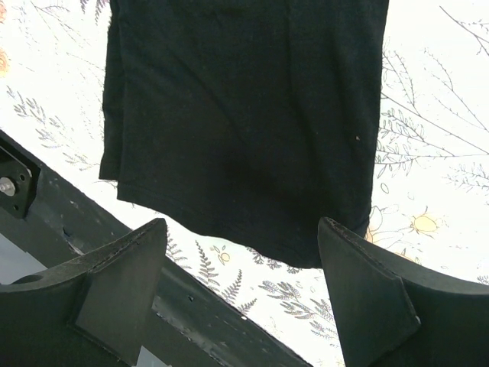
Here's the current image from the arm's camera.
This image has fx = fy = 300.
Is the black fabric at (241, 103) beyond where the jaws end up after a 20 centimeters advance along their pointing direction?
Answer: No.
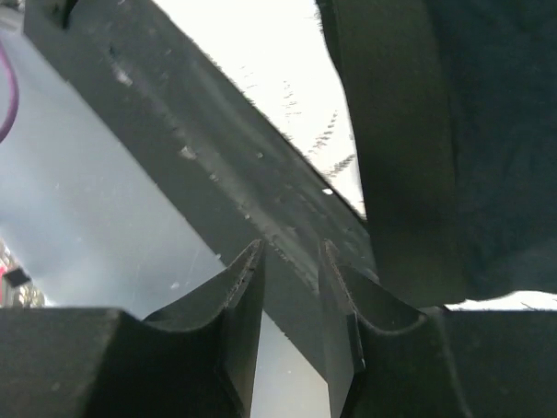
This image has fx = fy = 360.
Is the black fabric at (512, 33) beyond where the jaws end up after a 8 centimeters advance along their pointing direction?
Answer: No.
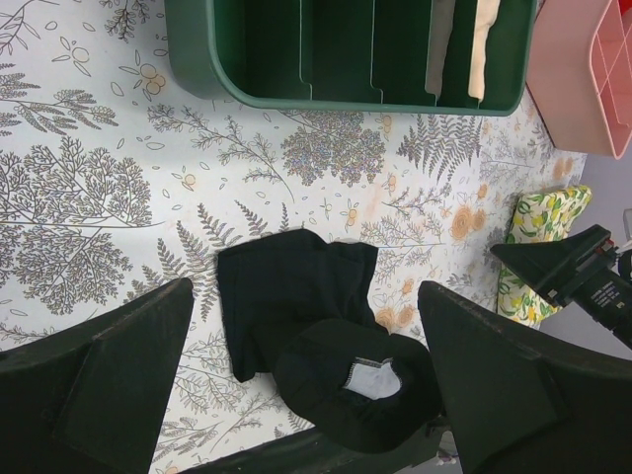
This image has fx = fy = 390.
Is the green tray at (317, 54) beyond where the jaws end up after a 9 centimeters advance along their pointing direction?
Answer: Yes.
